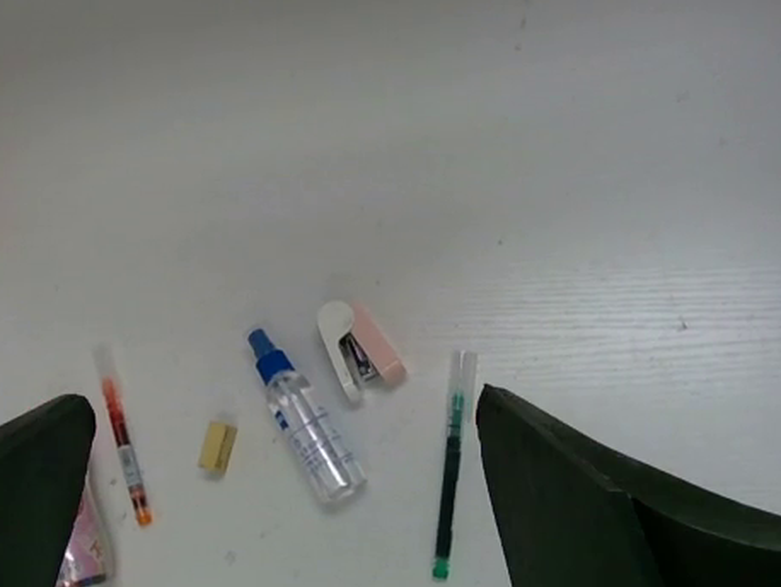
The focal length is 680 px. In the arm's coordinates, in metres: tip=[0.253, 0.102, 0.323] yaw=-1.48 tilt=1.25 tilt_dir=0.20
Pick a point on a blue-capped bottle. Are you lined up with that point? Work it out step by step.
Blue-capped bottle: pixel (331, 468)
Where the gripper would land, going straight down: (452, 511)
Offset right in the picture ~ -0.069 m
Offset up in the picture ~ 0.026 m
Picture right, in the arm's axes = (cos(yaw), sin(yaw)) = (cos(-1.48), sin(-1.48)) = (0.091, -0.996)
Picture up, in the arm's axes = (-sin(yaw), cos(yaw)) = (0.996, 0.091)
Move = offset right * picture right + offset up * picture up = -0.069 * (0.091, -0.996) + 0.026 * (0.996, 0.091) = (0.020, 0.071) m
New position = tip + move = (0.253, 0.102) + (0.020, 0.071) = (0.273, 0.173) m
Distance to move = sqrt(0.020**2 + 0.071**2) = 0.074 m
Lined up (within 0.02 m)? 0.074 >= 0.02, so no
